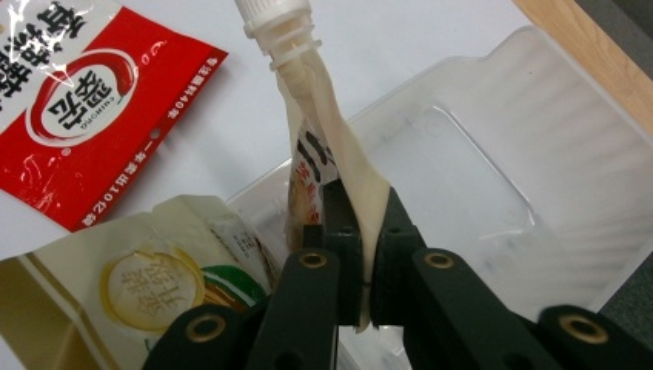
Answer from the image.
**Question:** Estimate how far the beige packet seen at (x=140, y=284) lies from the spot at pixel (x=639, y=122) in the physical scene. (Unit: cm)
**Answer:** Roughly 42.2 centimeters.

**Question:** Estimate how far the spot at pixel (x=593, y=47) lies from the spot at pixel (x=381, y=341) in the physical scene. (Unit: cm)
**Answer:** Roughly 35.4 centimeters.

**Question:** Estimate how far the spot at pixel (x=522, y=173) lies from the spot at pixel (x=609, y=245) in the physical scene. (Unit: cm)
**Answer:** Roughly 7.5 centimeters.

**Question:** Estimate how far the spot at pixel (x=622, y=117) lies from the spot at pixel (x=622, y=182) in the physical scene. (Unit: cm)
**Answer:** Roughly 3.9 centimeters.

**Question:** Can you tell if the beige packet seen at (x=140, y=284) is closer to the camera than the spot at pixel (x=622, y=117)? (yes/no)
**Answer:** Yes

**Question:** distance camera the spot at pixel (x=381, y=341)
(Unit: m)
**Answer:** Somewhere near 0.213 meters.

